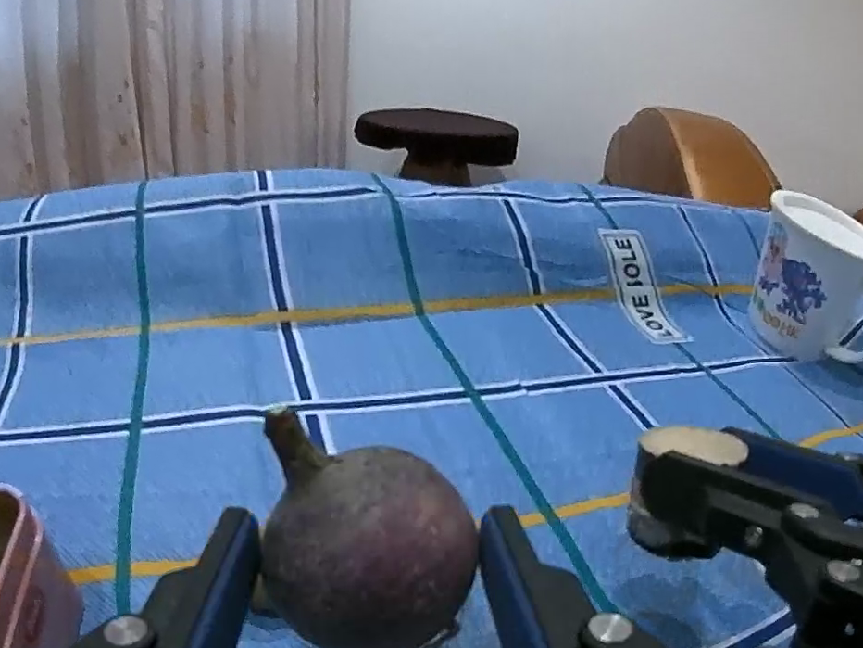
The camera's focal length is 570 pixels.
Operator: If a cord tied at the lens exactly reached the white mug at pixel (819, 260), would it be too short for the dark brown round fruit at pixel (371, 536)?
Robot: No.
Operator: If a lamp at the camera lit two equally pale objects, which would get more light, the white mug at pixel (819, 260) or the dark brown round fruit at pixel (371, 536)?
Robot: The dark brown round fruit.
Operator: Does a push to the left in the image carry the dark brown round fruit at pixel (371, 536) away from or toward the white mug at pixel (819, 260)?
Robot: Away from.
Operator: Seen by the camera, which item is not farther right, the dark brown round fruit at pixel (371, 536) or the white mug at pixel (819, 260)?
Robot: The dark brown round fruit.
